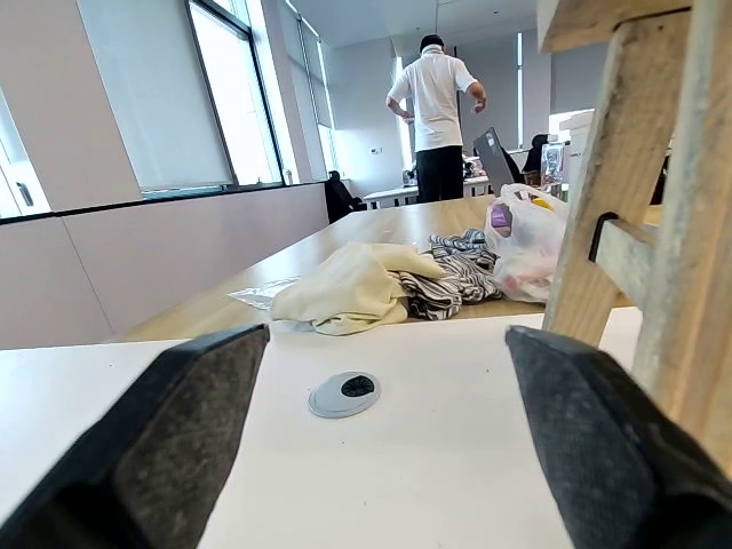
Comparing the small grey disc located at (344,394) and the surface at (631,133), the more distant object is the small grey disc located at (344,394).
